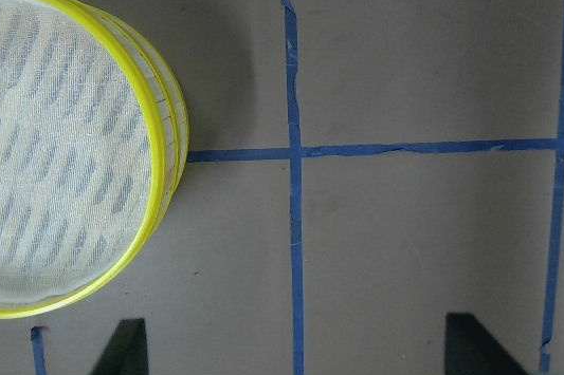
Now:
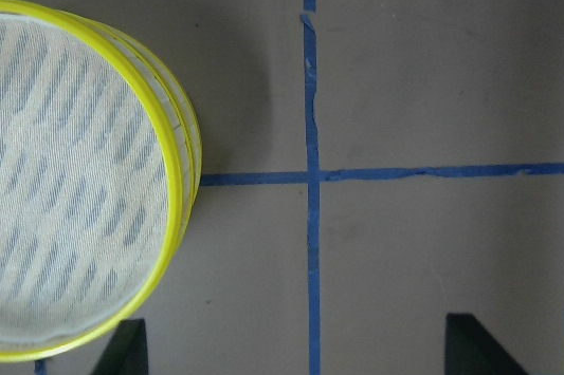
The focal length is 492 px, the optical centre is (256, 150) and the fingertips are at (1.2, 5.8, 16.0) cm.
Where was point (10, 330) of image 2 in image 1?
[5, 291]
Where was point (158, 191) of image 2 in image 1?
[143, 161]
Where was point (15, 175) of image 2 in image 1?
[9, 147]
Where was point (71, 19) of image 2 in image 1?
out of view
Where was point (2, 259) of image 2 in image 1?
out of view
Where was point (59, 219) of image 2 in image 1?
[51, 188]
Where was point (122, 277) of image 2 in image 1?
[110, 242]
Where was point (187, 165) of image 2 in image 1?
[171, 137]
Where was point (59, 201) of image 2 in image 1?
[51, 171]
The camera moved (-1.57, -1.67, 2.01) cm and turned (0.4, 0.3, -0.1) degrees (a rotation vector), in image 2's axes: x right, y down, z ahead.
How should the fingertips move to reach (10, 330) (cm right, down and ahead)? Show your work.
In image 1: (5, 291)
Lens distortion: small
With the camera's turn undone = (5, 291) rotated by (-0.4, -0.3, 0.1) degrees = (1, 295)
Shift in y = 295 - 330 = -35 px
Pixels from centre = 295 - 150 = 145 px
Depth = (focal length * move down - pixels from centre * move ahead) / shift = (492 * (-1.67) - 145 * 2.01) / (-35) = (-821.64 - 291.45) / (-35) = -1113.09 / (-35) = 31.8 cm
Right of the camera = (x - centre x) * depth / focal length = (10 - 256) * 31.8 / 492 = -15.9 cm
Down from the camera = (y - centre y) * depth / focal length = (330 - 150) * 31.8 / 492 = 11.6 cm
Offset = (right, down, depth) - fingertips = (-15.9, 11.6, 31.8) - (1.2, 5.8, 16.0) = (-17.1, 5.8, 15.8) cm
Between the fingers? no
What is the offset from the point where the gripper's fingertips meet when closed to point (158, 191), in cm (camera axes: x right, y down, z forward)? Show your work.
In image 1: (143, 161)
Lens distortion: small
With the camera's turn undone = (143, 161) rotated by (-0.4, -0.3, 0.1) degrees = (140, 164)
Shift in y = 164 - 191 = -27 px
Pixels from centre = 164 - 150 = 14 px
Depth = (focal length * move down - pixels from centre * move ahead) / shift = (492 * (-1.67) - 14 * 2.01) / (-27) = (-821.64 - 28.14) / (-27) = -849.78 / (-27) = 31.5 cm
Right of the camera = (x - centre x) * depth / focal length = (158 - 256) * 31.5 / 492 = -6.3 cm
Down from the camera = (y - centre y) * depth / focal length = (191 - 150) * 31.5 / 492 = 2.6 cm
Offset = (right, down, depth) - fingertips = (-6.3, 2.6, 31.5) - (1.2, 5.8, 16.0) = (-7.5, -3.2, 15.5) cm
Between the fingers? no
